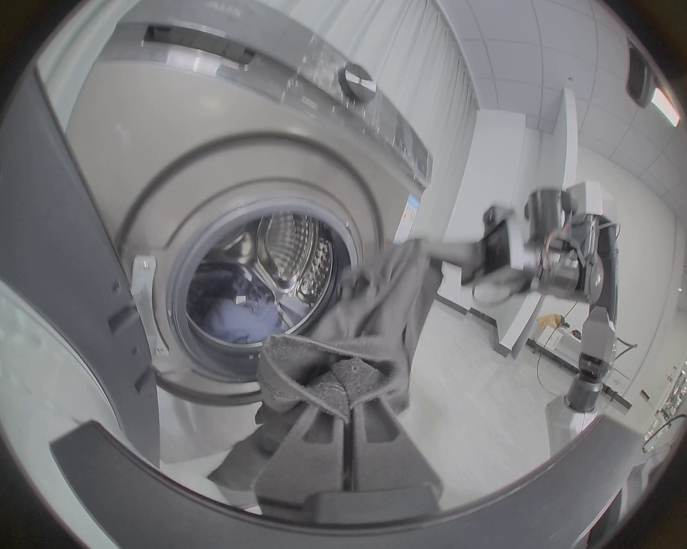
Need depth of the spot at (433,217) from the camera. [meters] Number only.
1.837
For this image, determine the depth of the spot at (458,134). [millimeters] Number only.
1564
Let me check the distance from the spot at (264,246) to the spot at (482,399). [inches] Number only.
51.6
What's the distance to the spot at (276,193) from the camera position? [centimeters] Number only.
20.3
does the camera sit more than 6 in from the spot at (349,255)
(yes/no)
Yes.
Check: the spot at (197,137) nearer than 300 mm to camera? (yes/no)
Yes.
